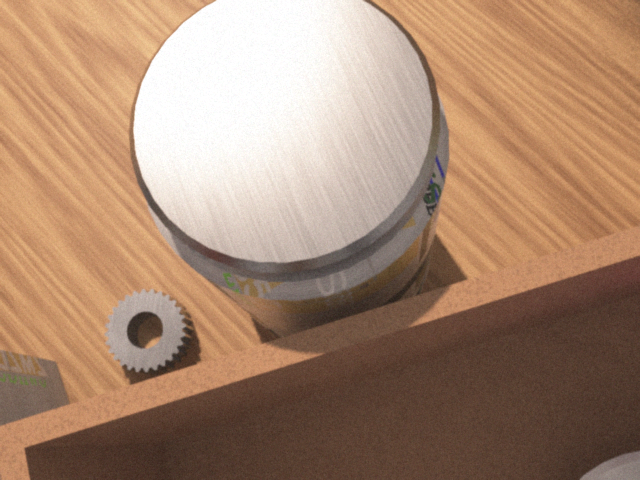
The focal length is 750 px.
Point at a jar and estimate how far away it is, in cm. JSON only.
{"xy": [294, 156], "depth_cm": 17.8}
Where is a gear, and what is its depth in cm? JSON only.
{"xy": [130, 325], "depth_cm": 30.8}
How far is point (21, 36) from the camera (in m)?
0.36
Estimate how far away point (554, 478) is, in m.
0.28
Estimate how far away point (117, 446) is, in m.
0.25
